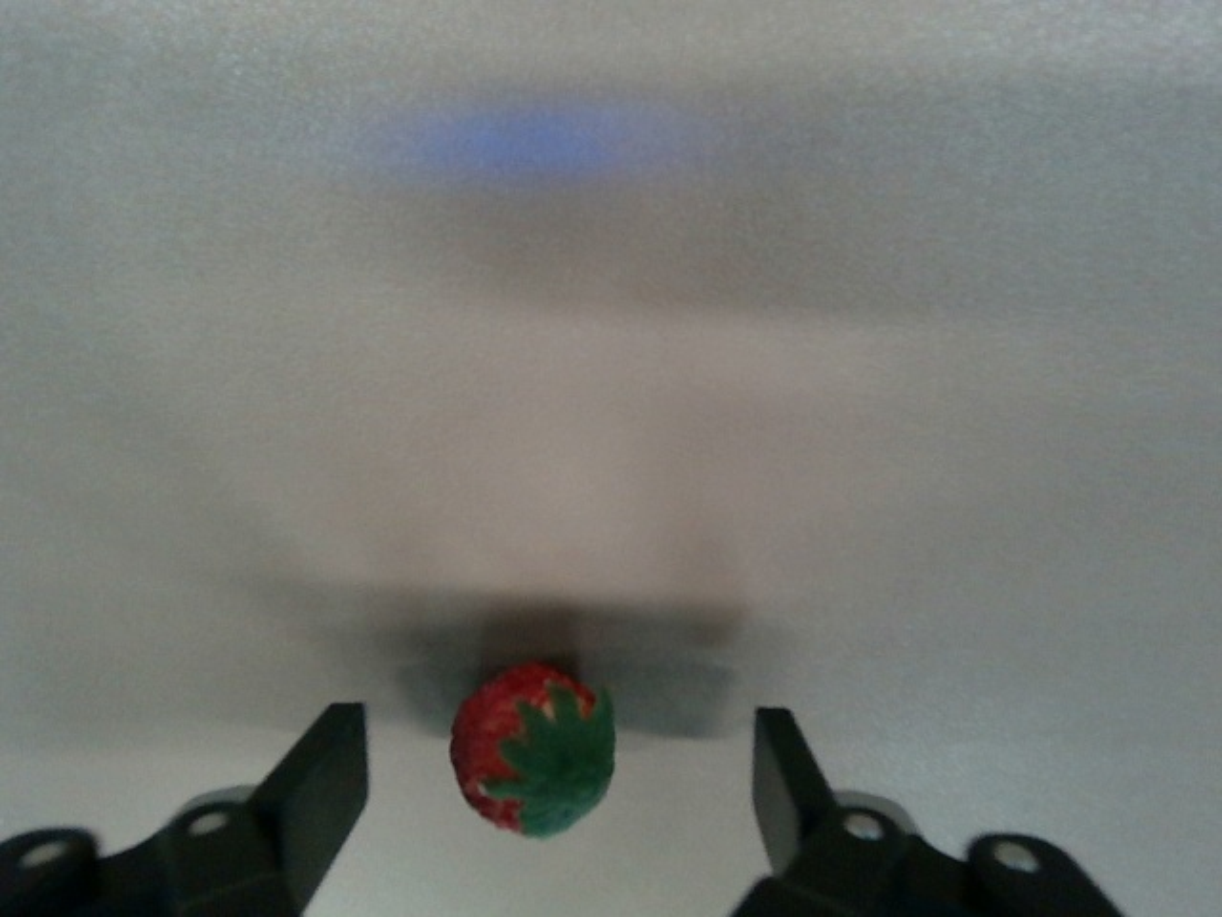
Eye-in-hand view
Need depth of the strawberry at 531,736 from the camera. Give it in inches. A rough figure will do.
The strawberry at 531,736 appears at a camera distance of 5 in.
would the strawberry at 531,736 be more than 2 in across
no
